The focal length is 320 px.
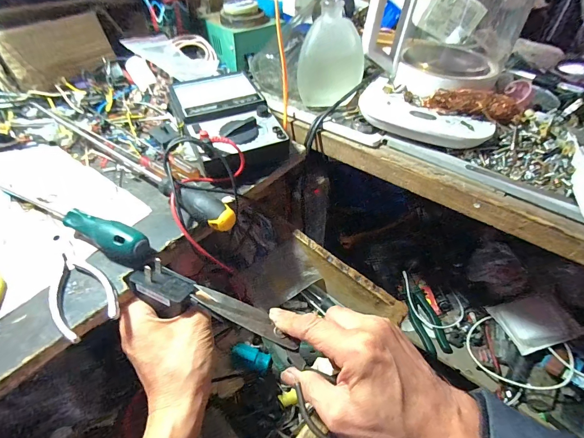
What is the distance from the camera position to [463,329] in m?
0.630

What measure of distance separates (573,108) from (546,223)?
0.604 feet

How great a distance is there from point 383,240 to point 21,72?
0.713 metres

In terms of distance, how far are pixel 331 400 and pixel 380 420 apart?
3.6 cm

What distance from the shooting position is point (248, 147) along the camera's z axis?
1.198 ft

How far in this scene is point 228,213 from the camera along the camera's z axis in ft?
1.032

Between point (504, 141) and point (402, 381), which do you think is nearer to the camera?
point (402, 381)

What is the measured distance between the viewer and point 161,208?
1.155ft

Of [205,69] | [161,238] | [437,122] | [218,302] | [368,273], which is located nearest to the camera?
[218,302]

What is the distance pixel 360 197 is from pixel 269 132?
1.382 ft

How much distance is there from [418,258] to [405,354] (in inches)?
19.91

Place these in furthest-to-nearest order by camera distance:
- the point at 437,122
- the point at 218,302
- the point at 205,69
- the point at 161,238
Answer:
the point at 205,69 > the point at 437,122 > the point at 161,238 > the point at 218,302

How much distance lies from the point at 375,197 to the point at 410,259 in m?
0.159

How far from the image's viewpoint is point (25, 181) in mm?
369

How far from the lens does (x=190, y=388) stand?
0.838ft

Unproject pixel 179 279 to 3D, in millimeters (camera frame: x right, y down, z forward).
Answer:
(-105, 57, 295)

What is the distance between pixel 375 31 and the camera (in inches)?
15.62

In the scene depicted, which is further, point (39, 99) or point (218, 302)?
point (39, 99)

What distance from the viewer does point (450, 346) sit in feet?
2.025

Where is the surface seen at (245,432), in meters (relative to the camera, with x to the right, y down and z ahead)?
(-0.054, 0.247, 0.367)

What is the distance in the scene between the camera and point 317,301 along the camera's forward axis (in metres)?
0.464

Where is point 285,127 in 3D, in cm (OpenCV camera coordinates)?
(-1.0, -13.6, 46.7)

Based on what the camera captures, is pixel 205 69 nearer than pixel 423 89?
No
